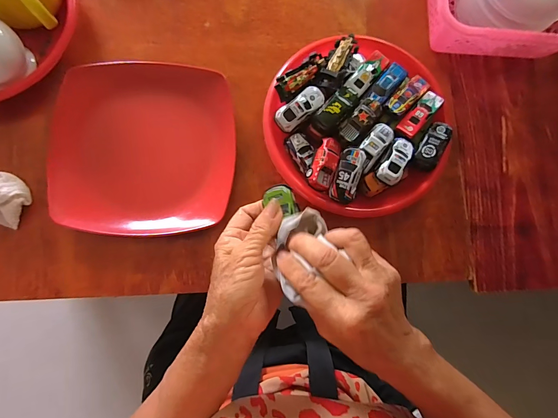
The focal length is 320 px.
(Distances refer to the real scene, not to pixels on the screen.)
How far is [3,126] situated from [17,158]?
4.7 centimetres

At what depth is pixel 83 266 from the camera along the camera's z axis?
369mm

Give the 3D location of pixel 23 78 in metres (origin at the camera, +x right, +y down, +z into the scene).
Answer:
(-0.307, -0.157, 0.386)

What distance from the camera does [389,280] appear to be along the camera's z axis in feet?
0.806

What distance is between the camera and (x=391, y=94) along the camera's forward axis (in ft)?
1.289

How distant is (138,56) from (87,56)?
65mm

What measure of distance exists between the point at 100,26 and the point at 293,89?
0.270 meters

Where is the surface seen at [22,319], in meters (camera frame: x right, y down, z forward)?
(-0.641, 0.277, 0.802)

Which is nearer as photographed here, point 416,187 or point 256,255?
point 256,255

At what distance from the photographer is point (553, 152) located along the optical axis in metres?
0.433

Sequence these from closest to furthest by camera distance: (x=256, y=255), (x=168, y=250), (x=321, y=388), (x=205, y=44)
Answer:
(x=256, y=255) < (x=321, y=388) < (x=168, y=250) < (x=205, y=44)

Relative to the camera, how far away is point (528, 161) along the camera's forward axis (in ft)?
1.391

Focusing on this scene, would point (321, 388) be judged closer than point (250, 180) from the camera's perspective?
Yes

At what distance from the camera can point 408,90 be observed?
1.287ft

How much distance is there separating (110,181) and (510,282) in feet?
1.646

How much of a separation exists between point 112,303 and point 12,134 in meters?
0.546

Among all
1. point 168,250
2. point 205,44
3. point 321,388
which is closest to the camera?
point 321,388

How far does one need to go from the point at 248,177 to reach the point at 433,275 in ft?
0.848

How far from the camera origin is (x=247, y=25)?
43.0cm

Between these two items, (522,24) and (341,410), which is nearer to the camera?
(341,410)

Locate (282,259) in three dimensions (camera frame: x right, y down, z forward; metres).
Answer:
(0.003, 0.042, 0.270)

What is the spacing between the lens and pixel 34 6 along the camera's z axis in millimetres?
356

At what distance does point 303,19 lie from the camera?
0.436m
